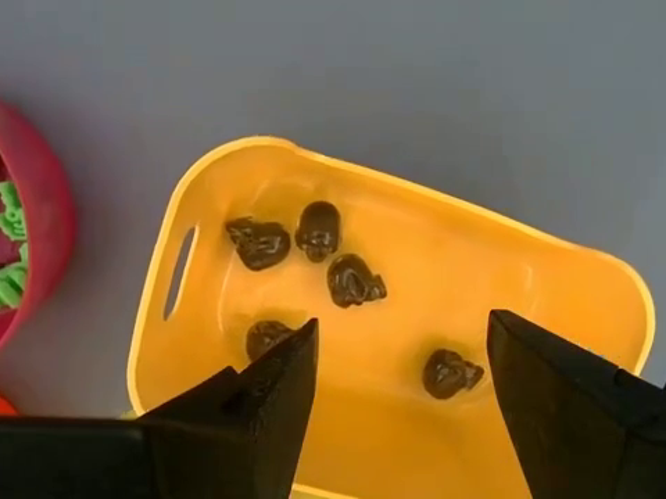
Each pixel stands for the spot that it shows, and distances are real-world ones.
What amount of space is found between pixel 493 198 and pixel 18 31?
0.637 ft

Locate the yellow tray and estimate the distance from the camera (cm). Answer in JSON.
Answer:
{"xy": [555, 300], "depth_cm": 17.8}

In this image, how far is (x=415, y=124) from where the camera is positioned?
0.181 metres

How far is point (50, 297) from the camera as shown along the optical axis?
19.3 cm

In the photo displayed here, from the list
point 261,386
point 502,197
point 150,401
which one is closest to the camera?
point 261,386

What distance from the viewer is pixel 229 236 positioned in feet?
0.580

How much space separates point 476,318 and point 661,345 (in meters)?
0.096

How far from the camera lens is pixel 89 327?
19.6 centimetres

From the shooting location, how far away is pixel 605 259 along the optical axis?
137 mm

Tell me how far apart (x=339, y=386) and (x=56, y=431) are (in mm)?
170

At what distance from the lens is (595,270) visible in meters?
0.147

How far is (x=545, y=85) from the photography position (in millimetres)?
179

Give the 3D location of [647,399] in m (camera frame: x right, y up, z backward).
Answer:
(0.045, -0.022, -0.062)

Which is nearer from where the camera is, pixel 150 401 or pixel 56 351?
pixel 150 401

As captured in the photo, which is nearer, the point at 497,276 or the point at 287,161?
the point at 287,161

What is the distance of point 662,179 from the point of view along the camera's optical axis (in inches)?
7.43

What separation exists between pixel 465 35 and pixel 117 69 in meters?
0.135

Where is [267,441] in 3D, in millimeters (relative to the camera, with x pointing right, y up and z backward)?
(-10, -28, -66)
